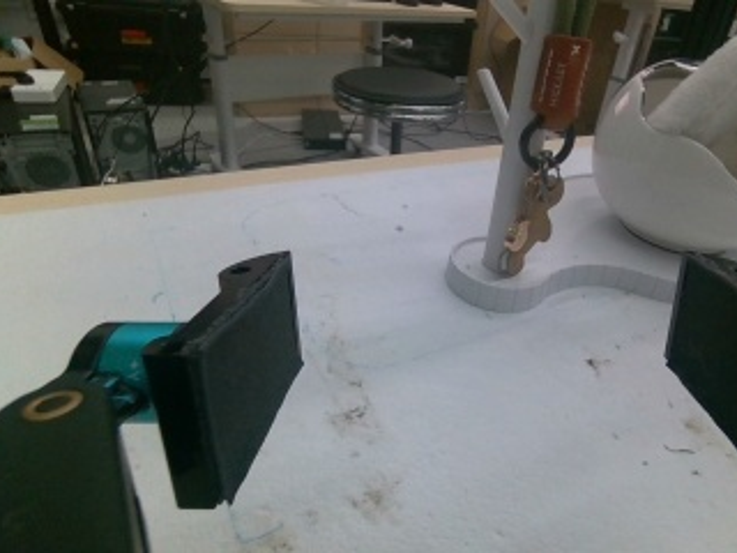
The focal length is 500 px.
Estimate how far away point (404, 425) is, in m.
0.198
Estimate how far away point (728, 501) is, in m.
0.187
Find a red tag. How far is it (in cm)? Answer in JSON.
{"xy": [567, 51], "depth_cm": 21.3}
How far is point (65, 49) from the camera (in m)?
2.113
